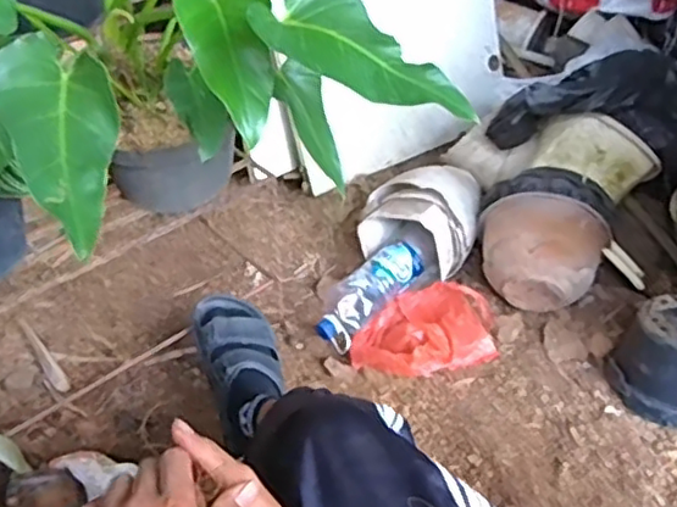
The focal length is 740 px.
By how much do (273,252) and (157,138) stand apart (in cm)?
50.8

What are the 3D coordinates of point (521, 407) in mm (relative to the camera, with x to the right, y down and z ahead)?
(274, 231, 1106)

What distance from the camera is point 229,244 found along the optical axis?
1.43m

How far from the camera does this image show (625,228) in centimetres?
140.5

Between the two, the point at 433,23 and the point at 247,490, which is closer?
the point at 247,490

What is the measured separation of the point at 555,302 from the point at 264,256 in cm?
53.8

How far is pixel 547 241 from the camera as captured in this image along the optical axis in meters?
1.18

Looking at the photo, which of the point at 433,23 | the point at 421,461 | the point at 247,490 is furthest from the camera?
the point at 433,23

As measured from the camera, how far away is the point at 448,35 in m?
1.66

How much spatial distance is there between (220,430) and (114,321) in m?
0.37

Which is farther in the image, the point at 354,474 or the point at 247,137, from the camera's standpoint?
the point at 247,137

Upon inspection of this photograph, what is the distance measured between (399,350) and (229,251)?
1.443 feet

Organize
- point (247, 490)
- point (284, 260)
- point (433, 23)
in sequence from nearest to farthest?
point (247, 490)
point (284, 260)
point (433, 23)

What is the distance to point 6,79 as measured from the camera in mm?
618

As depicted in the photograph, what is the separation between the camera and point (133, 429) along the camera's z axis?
109.3cm

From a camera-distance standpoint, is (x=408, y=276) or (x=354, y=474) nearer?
(x=354, y=474)

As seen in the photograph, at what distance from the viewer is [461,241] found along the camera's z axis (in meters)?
1.28

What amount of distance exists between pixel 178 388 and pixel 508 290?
0.56 metres

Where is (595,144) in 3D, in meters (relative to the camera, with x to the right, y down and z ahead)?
(0.443, -0.188, 1.268)

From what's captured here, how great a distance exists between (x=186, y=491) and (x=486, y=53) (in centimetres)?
143.9

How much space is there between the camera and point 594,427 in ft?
3.47

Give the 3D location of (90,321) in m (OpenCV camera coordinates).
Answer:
(-0.442, 0.121, 1.327)

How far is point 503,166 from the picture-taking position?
1.49m
